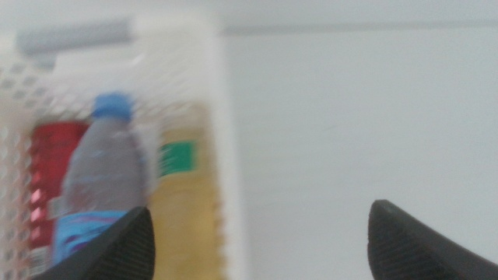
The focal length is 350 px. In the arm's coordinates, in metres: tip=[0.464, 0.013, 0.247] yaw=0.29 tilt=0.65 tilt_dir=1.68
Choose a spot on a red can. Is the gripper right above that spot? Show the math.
Red can: at (50, 171)
Going straight down, the gripper lands at: (223, 237)
Gap right in the image ≈ -0.155 m
Gap up in the image ≈ 0.060 m
Image right, in the arm's axes = (cos(yaw), sin(yaw)) = (cos(0.29), sin(0.29)) = (0.958, 0.286)
Image up, in the arm's axes = (-sin(yaw), cos(yaw)) = (-0.286, 0.958)
Move = gap right * image right + gap up * image up = -0.155 * (0.958, 0.286) + 0.060 * (-0.286, 0.958) = (-0.166, 0.013) m
New position = tip + move = (0.464, 0.013) + (-0.166, 0.013) = (0.298, 0.026) m
Length of the move = sqrt((-0.166)^2 + 0.013^2) = 0.167 m
Lined up (within 0.02 m)? 0.167 >= 0.02, so no
